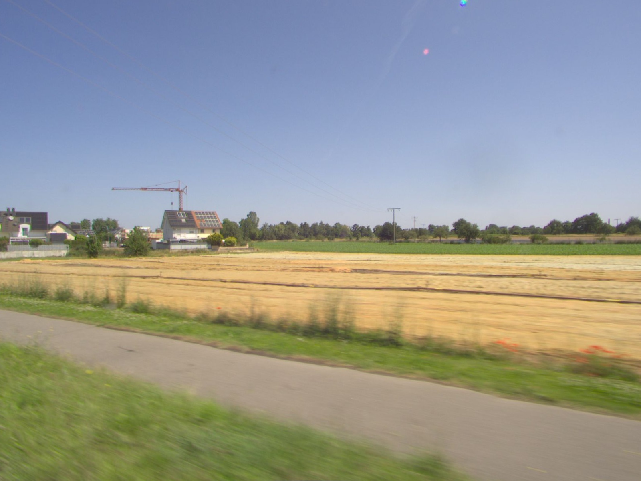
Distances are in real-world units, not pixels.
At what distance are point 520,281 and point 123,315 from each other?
63.4 feet

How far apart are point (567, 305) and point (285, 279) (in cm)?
1402

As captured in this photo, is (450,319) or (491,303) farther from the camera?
(491,303)

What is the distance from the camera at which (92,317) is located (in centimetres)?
1028

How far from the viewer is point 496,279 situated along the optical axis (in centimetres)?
2277

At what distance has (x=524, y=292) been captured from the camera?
16.4 metres

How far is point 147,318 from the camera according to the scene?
9924mm

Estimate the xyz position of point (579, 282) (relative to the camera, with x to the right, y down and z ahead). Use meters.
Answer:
(13.23, 2.07, 20.47)

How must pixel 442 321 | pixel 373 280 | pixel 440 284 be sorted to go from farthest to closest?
pixel 373 280, pixel 440 284, pixel 442 321

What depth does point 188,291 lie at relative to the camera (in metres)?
17.4

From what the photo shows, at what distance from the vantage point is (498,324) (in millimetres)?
9984

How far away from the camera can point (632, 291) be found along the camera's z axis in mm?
17165

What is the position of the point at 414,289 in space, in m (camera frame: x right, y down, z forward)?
(4.27, 2.15, 18.03)

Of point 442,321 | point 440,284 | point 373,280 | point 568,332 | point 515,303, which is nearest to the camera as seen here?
point 568,332

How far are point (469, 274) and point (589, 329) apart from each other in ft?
60.1

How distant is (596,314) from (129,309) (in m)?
13.5

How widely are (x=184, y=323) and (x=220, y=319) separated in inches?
36.5

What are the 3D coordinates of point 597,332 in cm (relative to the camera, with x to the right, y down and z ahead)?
(635, 204, 918)

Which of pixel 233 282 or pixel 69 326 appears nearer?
pixel 69 326

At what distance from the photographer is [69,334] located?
8.53 metres

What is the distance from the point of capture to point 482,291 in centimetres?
1655

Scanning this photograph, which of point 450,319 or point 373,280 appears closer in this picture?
point 450,319

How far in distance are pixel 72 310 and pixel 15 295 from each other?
5.84 m
